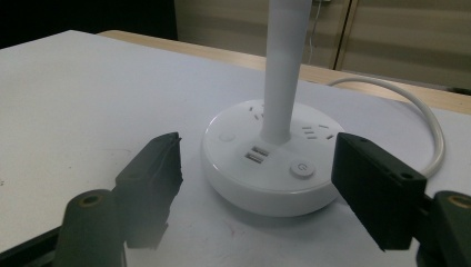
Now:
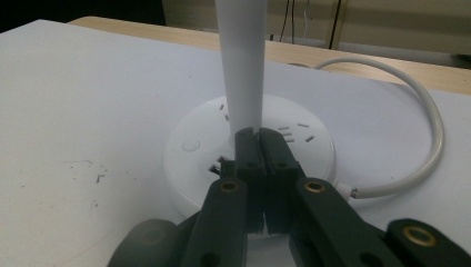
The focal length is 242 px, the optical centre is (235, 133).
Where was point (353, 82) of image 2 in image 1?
[362, 98]
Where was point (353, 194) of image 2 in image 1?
hidden
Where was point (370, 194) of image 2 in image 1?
hidden
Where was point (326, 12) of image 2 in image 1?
[329, 42]
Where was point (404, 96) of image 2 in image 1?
[408, 111]
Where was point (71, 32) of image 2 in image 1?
[101, 42]
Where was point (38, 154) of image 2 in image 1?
[80, 142]
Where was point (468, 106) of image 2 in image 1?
[465, 123]
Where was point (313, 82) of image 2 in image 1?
[327, 96]
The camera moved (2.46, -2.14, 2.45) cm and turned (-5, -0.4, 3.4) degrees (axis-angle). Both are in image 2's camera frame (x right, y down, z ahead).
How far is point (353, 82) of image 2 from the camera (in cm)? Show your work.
Same point in image 1: (362, 98)
Lens distortion: small
Corrected for the turn = (362, 98) rotated by (5, 0.4, -3.4) degrees = (364, 68)
Parallax in y = 68 - 82 = -14 px
Pixels from centre = 68 - 133 = -65 px
Depth = (focal length * move down - pixels from centre * move ahead) / parallax = (242 * (-2.14) - (-65) * 2.45) / (-14) = (-517.88 - (-159.25)) / (-14) = -358.63 / (-14) = 25.6 cm
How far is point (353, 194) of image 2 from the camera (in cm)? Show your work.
Same point in image 1: hidden, so can't triangulate
Estimated depth: about 14.2 cm
